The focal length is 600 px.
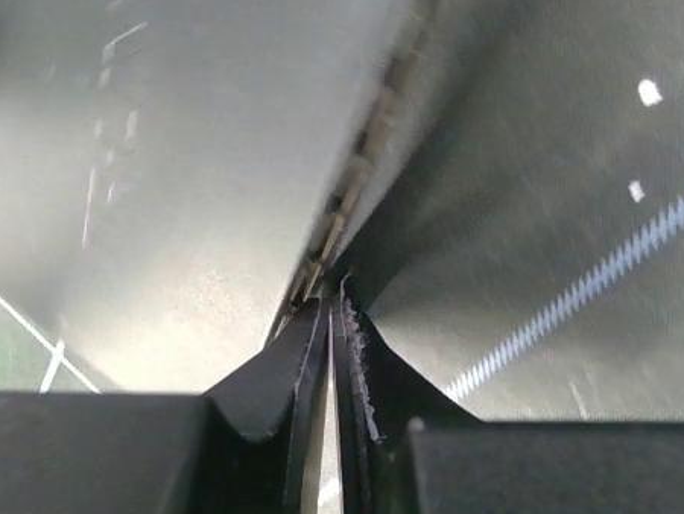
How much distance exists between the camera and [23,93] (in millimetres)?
176

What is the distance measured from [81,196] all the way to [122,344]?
0.176ft

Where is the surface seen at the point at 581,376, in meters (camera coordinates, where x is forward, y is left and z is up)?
(0.131, -0.052, -0.026)

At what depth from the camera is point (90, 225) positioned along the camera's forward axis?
7.55 inches

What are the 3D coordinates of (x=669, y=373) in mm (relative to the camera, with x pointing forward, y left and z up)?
(121, -67, -24)

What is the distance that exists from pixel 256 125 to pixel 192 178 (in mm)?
28

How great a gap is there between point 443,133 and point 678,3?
45 mm

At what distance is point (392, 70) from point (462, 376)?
0.074 meters

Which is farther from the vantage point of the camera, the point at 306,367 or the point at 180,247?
the point at 180,247

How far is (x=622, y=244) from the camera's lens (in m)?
0.114

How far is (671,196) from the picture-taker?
0.106 metres

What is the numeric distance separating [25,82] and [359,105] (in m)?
0.108

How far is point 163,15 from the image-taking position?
148 mm

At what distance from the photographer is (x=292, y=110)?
14.3 centimetres

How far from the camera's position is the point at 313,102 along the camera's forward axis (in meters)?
0.140

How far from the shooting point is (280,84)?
0.142 m

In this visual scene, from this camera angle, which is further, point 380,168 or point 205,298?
point 205,298

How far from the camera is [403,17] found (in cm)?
12.2

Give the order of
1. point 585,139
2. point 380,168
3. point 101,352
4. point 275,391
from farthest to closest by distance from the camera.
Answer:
point 101,352, point 380,168, point 585,139, point 275,391

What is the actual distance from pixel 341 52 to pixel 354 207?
3.5cm

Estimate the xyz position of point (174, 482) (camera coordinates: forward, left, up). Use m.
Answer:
(0.034, 0.010, -0.013)

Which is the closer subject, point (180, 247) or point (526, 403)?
point (526, 403)

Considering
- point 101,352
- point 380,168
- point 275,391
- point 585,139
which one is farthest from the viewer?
point 101,352
